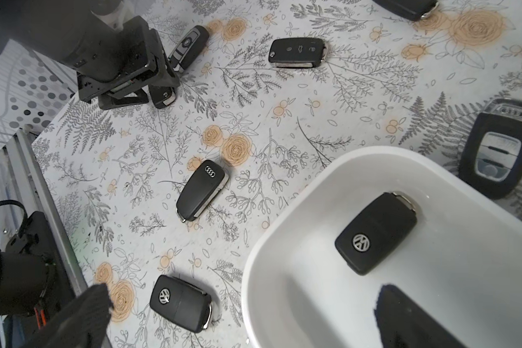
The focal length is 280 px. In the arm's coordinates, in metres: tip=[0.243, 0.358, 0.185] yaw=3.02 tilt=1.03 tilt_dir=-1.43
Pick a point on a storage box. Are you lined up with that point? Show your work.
Storage box: at (513, 280)
Spot straight below the gripper: (322, 306)
Error right in the image ≈ 0.129 m
Error up in the image ≈ 0.014 m
Image right, in the arm's axes = (cos(yaw), sin(yaw)) = (cos(3.02), sin(3.02)) = (-0.993, 0.121)
Image up, in the arm's axes = (-sin(yaw), cos(yaw)) = (-0.121, -0.993)
Move = error right × image right + error up × image up = 0.129 × (-0.993, 0.121) + 0.014 × (-0.121, -0.993) = (-0.130, 0.002) m
Goal = tip + move = (0.243, 0.358) + (-0.130, 0.002) = (0.113, 0.360) m
Distance to move = √((-0.130)² + 0.002²) = 0.130 m
Lined up (within 0.02 m)? 0.130 ≥ 0.02, so no
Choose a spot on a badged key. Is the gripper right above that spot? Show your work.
Badged key: at (376, 233)
Spot straight below the gripper: (322, 306)
Error right in the image ≈ 0.051 m
Error up in the image ≈ 0.046 m
Image right, in the arm's axes = (cos(yaw), sin(yaw)) = (cos(3.02), sin(3.02)) = (-0.993, 0.121)
Image up, in the arm's axes = (-sin(yaw), cos(yaw)) = (-0.121, -0.993)
Move = error right × image right + error up × image up = 0.051 × (-0.993, 0.121) + 0.046 × (-0.121, -0.993) = (-0.056, -0.040) m
Goal = tip + move = (0.243, 0.358) + (-0.056, -0.040) = (0.187, 0.318) m
Distance to move = √((-0.056)² + (-0.040)²) = 0.069 m
Lined up (within 0.02 m)? 0.069 ≥ 0.02, so no
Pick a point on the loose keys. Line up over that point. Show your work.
Loose keys: at (297, 52)
Spot straight below the gripper: (322, 306)
Error right in the image ≈ 0.008 m, ignoring height (the point only appears left of the landing spot because of the viewpoint)
Error up in the image ≈ 0.240 m
Image right, in the arm's axes = (cos(yaw), sin(yaw)) = (cos(3.02), sin(3.02)) = (-0.993, 0.121)
Image up, in the arm's axes = (-sin(yaw), cos(yaw)) = (-0.121, -0.993)
Move = error right × image right + error up × image up = 0.008 × (-0.993, 0.121) + 0.240 × (-0.121, -0.993) = (-0.037, -0.237) m
Goal = tip + move = (0.243, 0.358) + (-0.037, -0.237) = (0.206, 0.121) m
Distance to move = √((-0.037)² + (-0.237)²) = 0.240 m
Lined up before the move (within 0.02 m)? 0.240 ≥ 0.02, so no
